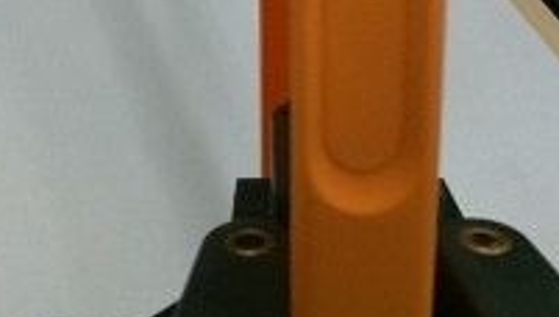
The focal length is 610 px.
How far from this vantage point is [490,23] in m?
0.43

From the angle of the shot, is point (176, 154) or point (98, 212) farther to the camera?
point (176, 154)

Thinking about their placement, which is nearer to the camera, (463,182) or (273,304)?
(273,304)

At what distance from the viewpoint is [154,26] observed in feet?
0.92

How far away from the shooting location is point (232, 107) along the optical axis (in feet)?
0.89

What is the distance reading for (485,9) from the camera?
1.430 ft

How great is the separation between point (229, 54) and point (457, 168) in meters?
0.13

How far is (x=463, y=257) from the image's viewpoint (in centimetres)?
7.1

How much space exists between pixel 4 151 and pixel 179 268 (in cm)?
7.4

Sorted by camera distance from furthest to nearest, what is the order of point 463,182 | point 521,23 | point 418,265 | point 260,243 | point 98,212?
1. point 521,23
2. point 463,182
3. point 98,212
4. point 260,243
5. point 418,265

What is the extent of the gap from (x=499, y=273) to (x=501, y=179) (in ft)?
0.90

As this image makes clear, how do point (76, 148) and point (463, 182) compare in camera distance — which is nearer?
point (76, 148)

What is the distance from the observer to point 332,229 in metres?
0.06

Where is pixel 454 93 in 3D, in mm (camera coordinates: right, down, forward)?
(103, -39, 353)

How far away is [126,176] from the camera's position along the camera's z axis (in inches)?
8.99

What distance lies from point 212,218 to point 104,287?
1.94 inches

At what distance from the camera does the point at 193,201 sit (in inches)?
9.21

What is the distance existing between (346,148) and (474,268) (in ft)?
0.08

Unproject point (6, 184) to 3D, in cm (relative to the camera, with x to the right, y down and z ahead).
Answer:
(-9.3, 0.9, 20.7)

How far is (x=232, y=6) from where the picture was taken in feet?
1.03

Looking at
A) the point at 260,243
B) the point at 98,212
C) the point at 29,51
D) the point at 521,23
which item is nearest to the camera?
the point at 260,243

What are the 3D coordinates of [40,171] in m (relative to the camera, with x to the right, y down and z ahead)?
(-0.085, 0.004, 0.215)

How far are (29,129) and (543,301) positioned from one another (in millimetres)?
200
